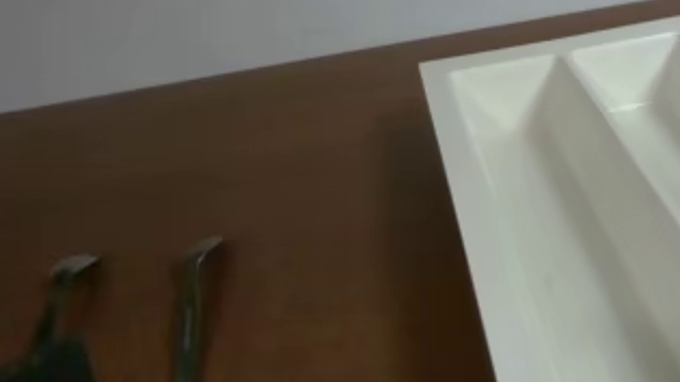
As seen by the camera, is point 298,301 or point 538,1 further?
point 538,1

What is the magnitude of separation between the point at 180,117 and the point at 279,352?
279 mm

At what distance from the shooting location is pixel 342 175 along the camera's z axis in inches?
17.60

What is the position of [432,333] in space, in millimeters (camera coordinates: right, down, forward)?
(43, 65, 326)

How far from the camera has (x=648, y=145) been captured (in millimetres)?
405

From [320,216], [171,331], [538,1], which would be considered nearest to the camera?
[171,331]

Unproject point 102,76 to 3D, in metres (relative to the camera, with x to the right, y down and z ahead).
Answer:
(-0.198, -0.098, 0.616)

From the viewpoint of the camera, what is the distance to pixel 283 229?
416 millimetres

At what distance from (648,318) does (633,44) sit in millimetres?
198

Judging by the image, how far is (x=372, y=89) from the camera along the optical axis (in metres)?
0.537

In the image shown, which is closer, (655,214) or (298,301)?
(655,214)

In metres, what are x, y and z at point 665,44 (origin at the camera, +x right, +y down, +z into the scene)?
(0.209, -0.093, 0.421)

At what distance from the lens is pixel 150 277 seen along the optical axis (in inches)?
16.04

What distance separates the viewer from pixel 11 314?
16.00 inches

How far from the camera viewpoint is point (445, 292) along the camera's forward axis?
34.5cm

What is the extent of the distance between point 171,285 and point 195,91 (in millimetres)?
244

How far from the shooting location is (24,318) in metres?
0.402

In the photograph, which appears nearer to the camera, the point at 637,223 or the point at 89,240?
the point at 637,223

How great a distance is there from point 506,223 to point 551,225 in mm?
25

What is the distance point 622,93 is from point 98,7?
0.415 m

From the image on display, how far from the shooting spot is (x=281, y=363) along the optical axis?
33.3cm

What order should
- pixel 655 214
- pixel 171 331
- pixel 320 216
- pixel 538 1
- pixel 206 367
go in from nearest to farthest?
pixel 655 214
pixel 206 367
pixel 171 331
pixel 320 216
pixel 538 1

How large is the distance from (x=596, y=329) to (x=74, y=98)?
1.604 ft
